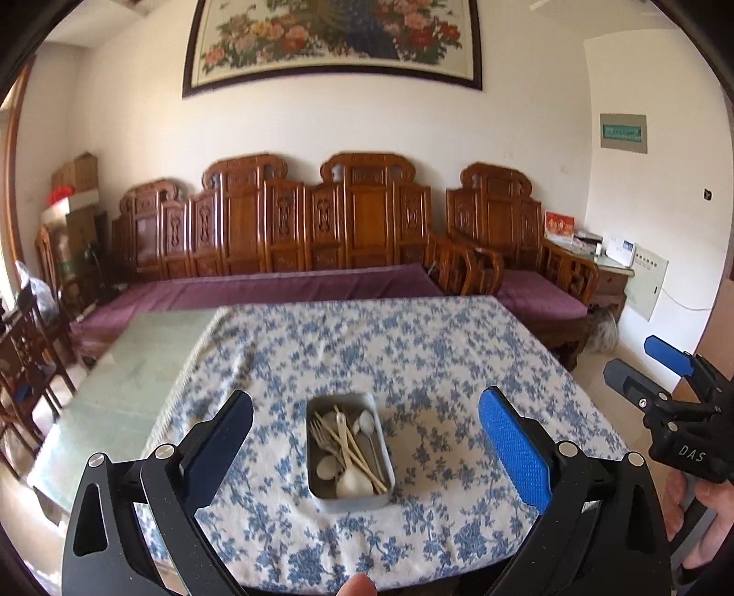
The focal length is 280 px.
(1) How far does pixel (527,134) lie from the point of view of this shot? A rough figure will do.
Solution: From the viewpoint of this photo, pixel (527,134) is 135 centimeters away.
(2) How far away does pixel (268,312) sit from the point where this was shot? A rough figure will do.
Solution: In this image, the depth of pixel (268,312) is roughly 86 centimeters.
(3) Along the viewing direction, how far away is pixel (275,184)? A rough figure will do.
Solution: Pixel (275,184) appears at a camera distance of 137 centimeters.
(4) How far does pixel (403,551) lie from the point of view of this shot? A rough figure will do.
Solution: Pixel (403,551) sits 28 centimeters from the camera.
(5) Need depth of pixel (489,198) from the camera. A rough figure will do.
Solution: From where the picture was taken, pixel (489,198) is about 149 centimeters away.
